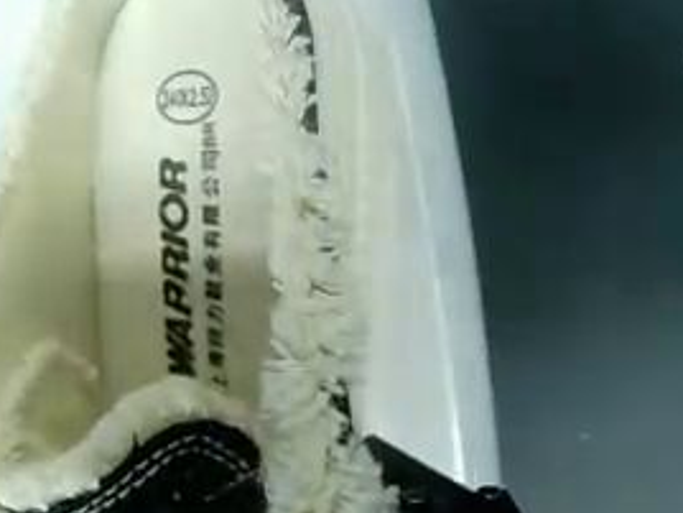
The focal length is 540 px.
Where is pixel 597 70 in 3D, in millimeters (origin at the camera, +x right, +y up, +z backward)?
(128, 93, -238)

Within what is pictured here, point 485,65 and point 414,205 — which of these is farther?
point 485,65

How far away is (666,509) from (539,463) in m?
0.083

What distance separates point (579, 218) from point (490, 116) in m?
0.067

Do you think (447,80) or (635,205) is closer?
(635,205)

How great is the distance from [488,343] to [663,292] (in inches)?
3.70

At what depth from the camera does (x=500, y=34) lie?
0.251 metres

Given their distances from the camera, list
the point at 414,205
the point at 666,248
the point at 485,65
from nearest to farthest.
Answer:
the point at 414,205 < the point at 666,248 < the point at 485,65

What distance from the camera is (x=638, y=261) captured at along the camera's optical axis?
0.237 metres

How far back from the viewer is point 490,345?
0.853ft

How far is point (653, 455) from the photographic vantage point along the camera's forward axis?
0.770 ft

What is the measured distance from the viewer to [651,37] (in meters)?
0.227

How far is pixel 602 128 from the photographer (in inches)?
9.40

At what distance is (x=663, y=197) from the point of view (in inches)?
9.10

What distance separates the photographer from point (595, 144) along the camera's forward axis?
0.240 meters

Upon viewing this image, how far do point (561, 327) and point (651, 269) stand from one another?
54mm

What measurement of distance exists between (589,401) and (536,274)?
7.2 cm

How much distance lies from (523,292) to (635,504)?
13.6cm

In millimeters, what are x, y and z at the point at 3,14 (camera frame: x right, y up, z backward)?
(-143, 101, -178)

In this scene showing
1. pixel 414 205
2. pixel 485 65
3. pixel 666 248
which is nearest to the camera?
pixel 414 205

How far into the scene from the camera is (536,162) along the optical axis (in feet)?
0.819

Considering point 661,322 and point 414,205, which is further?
point 661,322

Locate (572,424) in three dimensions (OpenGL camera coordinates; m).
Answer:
(0.117, -0.086, -0.248)
